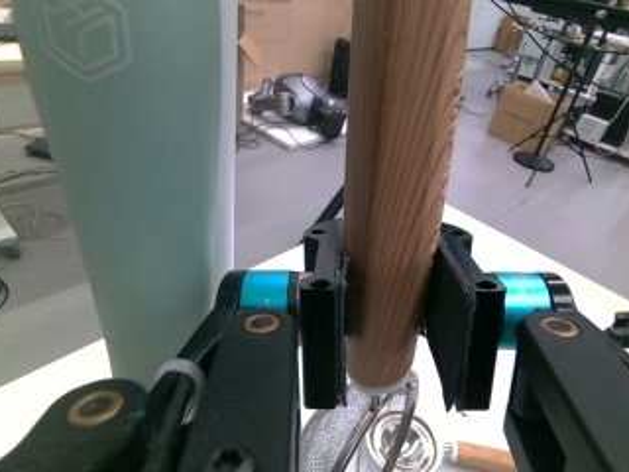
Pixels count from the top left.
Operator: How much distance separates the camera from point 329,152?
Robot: Looking through the camera, point 329,152 is about 243 cm away.
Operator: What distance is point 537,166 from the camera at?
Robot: Point 537,166 appears at a camera distance of 264 cm.
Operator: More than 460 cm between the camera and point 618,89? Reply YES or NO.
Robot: NO
